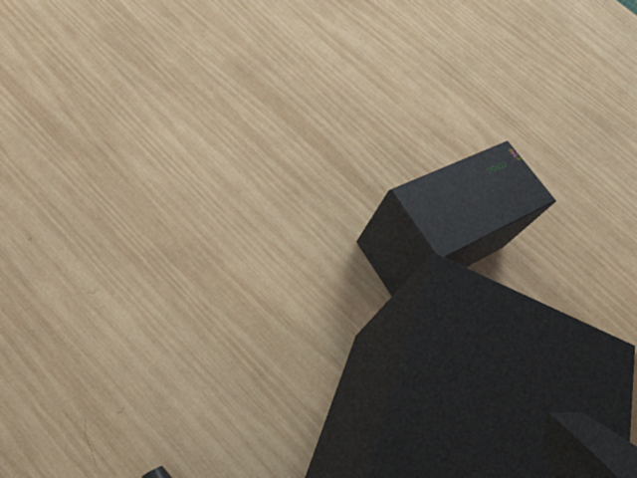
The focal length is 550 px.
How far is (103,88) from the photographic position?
0.281 m

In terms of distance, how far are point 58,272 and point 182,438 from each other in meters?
0.087

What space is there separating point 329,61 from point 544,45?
165 millimetres

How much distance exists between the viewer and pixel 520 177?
25.2 cm

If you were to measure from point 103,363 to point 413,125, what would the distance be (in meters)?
0.208

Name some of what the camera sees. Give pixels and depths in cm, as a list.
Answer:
- box [467,382]: 15.7 cm

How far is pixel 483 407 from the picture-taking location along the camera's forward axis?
0.506 feet

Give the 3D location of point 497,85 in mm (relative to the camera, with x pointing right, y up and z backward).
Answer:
(115, 99, -354)

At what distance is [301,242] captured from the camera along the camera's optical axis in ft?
0.871

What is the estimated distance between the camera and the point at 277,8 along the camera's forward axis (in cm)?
33.9

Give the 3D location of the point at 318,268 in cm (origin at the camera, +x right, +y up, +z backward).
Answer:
(0.0, -1.4, -26.1)

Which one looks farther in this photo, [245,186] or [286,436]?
[245,186]

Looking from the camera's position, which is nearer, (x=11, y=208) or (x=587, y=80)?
(x=11, y=208)

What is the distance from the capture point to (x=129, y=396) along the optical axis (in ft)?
0.706

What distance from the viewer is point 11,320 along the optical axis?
0.716ft

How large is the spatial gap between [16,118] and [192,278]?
0.116 metres

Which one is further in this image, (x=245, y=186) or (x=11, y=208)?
(x=245, y=186)

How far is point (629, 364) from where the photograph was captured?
17.2 cm
